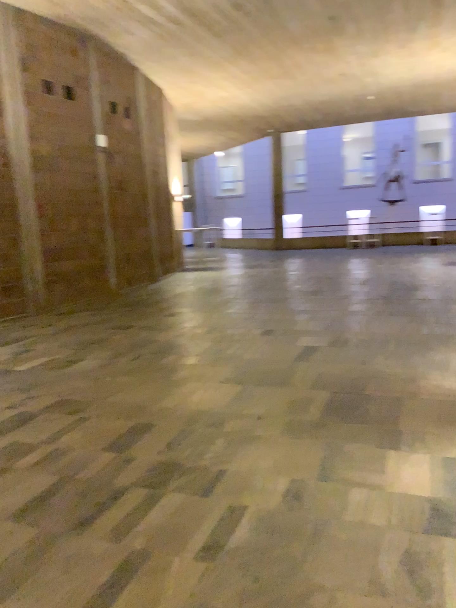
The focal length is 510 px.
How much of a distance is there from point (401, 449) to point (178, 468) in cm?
130

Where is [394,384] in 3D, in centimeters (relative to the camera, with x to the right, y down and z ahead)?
(132, 69, 400)

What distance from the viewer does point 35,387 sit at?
438cm

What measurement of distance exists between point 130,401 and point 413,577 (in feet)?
8.20

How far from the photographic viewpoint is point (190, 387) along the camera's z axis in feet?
13.8

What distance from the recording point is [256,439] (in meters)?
3.18

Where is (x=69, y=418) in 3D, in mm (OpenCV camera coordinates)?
(-1151, 879, 3682)

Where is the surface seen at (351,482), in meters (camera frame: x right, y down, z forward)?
(0.65, 0.96, 2.62)

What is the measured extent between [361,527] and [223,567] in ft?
2.12

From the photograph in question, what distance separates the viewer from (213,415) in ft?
11.8

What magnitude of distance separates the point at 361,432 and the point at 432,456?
1.53ft

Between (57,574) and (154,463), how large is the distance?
0.94 m

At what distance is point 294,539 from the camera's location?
2193mm

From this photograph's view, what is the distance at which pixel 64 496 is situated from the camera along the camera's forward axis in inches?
104

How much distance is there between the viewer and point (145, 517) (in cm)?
241

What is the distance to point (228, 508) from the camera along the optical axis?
8.02ft

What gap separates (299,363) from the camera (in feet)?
15.4
